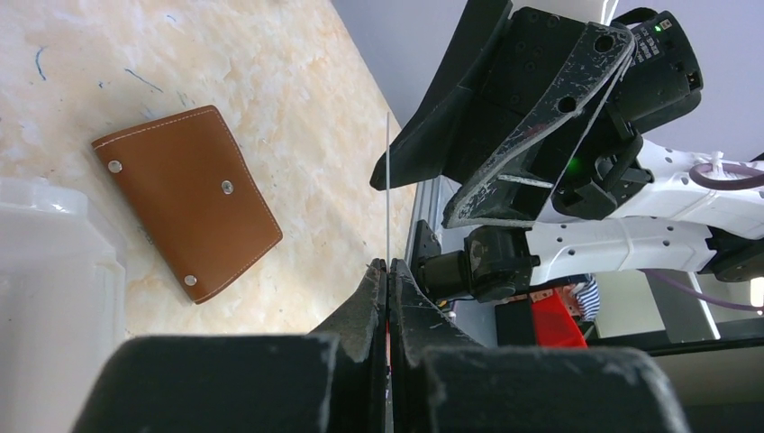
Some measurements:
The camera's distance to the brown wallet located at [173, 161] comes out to 22.7 cm.
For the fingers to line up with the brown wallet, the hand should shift 12.6 cm to the left.
